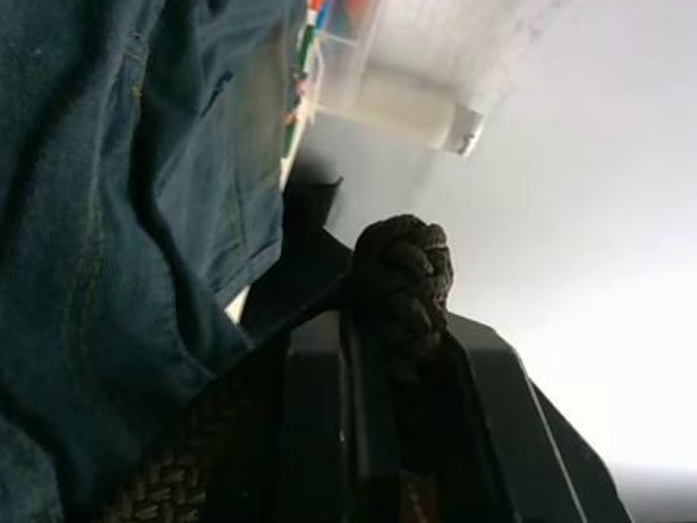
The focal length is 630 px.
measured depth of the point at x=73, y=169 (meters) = 0.13
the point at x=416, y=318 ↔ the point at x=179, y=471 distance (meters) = 0.05
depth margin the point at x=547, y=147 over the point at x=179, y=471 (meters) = 0.76
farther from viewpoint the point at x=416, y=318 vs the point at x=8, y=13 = point at x=8, y=13
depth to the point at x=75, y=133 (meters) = 0.13
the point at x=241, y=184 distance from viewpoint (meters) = 0.36
